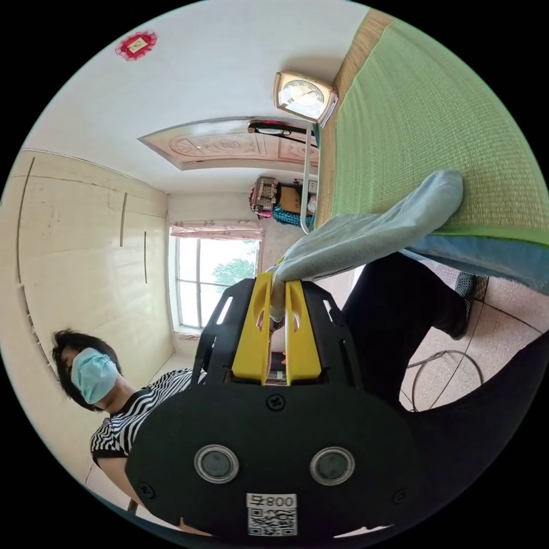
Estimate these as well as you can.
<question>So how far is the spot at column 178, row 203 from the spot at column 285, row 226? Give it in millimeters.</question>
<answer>Approximately 2489 mm</answer>
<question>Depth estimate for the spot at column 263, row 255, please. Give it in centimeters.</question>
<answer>Approximately 335.5 cm</answer>
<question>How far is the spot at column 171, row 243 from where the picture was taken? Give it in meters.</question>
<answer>Approximately 3.279 m</answer>
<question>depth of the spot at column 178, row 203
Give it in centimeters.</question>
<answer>Approximately 301.2 cm</answer>
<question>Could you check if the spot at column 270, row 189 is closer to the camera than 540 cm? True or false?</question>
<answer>True</answer>
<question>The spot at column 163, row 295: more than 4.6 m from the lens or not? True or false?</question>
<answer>False</answer>
